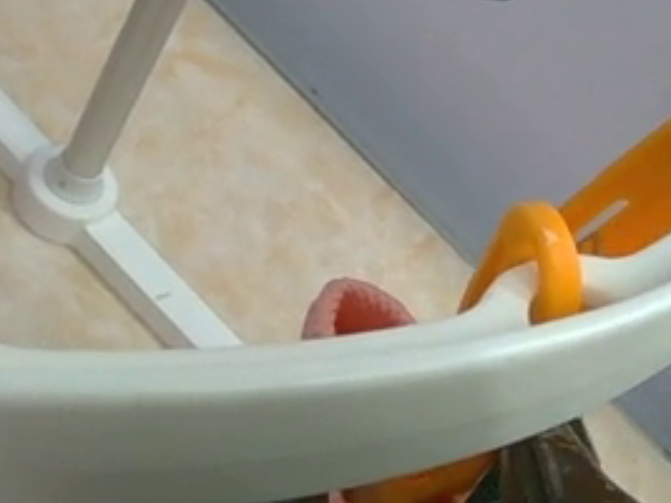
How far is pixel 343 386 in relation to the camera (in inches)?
3.75

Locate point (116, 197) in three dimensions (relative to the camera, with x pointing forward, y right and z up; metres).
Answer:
(0.683, -0.133, 0.033)

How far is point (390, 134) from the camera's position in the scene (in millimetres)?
944

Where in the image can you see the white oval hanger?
[86, 396]

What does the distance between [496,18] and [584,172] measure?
13.8cm

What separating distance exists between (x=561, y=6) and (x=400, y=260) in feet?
0.741

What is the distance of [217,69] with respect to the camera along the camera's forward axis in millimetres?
846

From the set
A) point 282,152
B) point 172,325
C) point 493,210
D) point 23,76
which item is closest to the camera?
point 172,325

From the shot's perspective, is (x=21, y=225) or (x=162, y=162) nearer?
(x=21, y=225)

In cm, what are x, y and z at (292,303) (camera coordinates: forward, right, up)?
(74.4, -2.7, -3.5)

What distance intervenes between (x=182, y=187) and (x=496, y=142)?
0.901 feet

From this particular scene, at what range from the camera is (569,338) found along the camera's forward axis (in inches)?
4.14

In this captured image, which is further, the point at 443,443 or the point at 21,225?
the point at 21,225

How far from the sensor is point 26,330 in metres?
0.627

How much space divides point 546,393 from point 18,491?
0.166 feet

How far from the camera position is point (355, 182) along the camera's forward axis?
85.1cm

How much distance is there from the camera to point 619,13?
787 millimetres

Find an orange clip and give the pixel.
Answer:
(430, 486)

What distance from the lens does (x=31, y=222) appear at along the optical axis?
2.183ft
